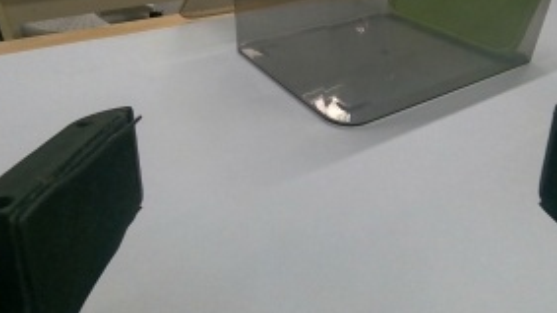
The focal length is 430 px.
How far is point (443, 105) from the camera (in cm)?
31.0
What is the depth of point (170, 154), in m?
0.253
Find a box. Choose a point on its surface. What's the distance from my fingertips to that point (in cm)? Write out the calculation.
Where the fingertips would meet: pixel (330, 124), depth ≈ 11.4 cm
Box: pixel (390, 10), depth ≈ 25.1 cm
Ahead = object depth − fingertip depth = 25.1 − 11.4 = 13.7 cm
Right of the fingertips ≈ 4.7 cm
Down from the fingertips ≈ -5.8 cm
Straight-line distance = √(ahead² + right² + down²) = √(13.7² + 4.7² + (-5.8)²) = 15.6 cm
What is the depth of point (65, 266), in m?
0.066
